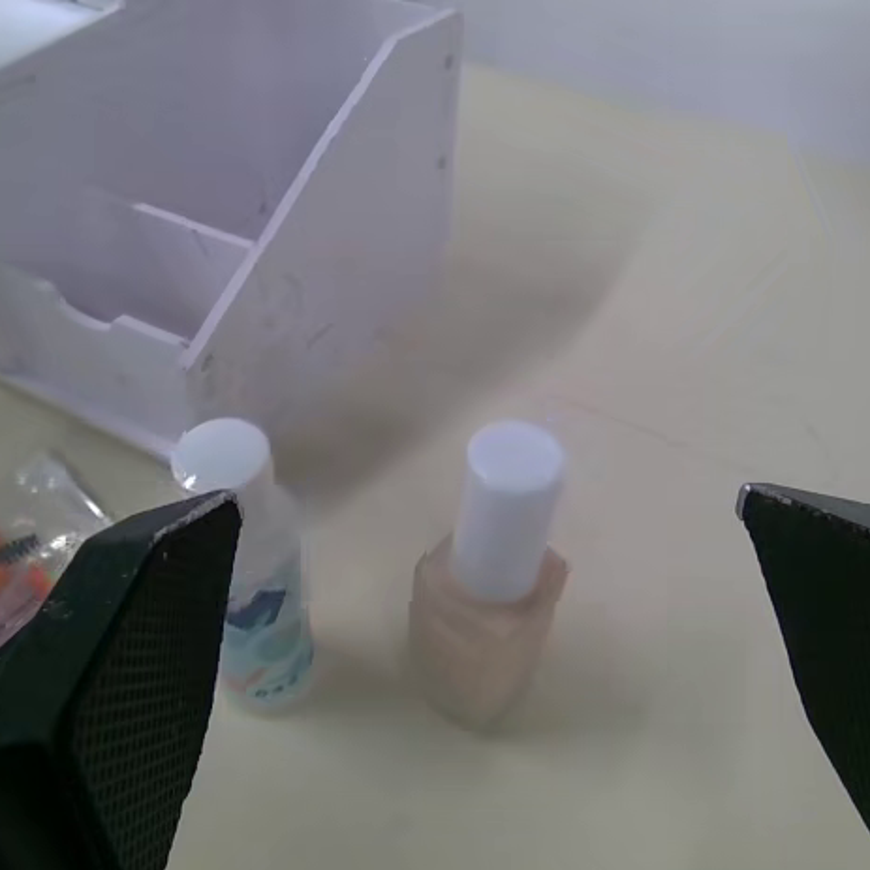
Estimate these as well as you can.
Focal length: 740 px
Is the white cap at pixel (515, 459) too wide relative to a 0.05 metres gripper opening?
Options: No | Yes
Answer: No
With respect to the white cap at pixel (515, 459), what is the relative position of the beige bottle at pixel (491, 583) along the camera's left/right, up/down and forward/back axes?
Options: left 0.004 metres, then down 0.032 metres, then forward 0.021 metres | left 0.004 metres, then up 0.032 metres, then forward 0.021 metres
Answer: left 0.004 metres, then down 0.032 metres, then forward 0.021 metres
